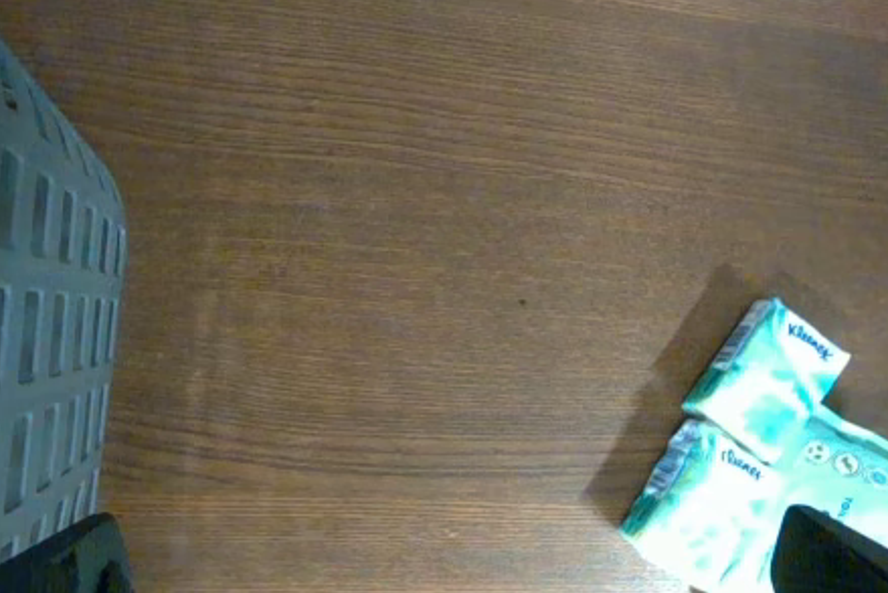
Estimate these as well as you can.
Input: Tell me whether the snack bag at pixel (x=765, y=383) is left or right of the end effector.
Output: Right
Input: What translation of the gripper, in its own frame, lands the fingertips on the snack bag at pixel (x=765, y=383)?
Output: Right by 6.4 inches, down by 4.4 inches, forward by 8.8 inches
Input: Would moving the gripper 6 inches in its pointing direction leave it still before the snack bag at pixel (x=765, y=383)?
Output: Yes
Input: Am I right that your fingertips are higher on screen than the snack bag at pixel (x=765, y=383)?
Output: No
